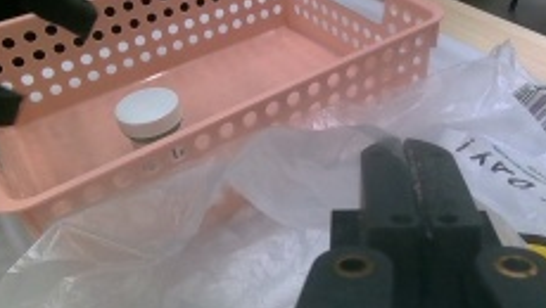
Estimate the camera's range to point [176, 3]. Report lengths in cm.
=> Somewhere near 46.1 centimetres.
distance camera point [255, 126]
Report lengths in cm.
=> Maybe 30.5 centimetres.
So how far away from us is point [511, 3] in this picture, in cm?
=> 190.7 centimetres, roughly.
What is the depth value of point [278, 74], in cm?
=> Its depth is about 45.8 centimetres.
